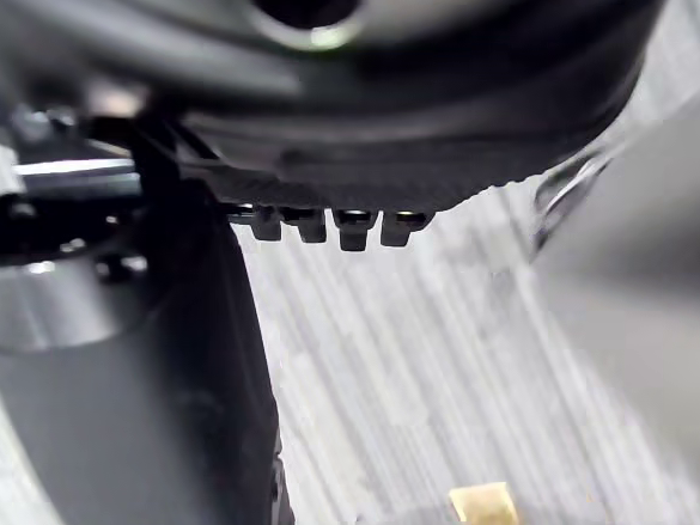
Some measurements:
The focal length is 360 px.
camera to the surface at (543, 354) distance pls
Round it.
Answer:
Looks like 66 cm.
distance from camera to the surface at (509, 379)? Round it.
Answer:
Around 69 cm.
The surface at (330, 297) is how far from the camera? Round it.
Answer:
77 cm from the camera.
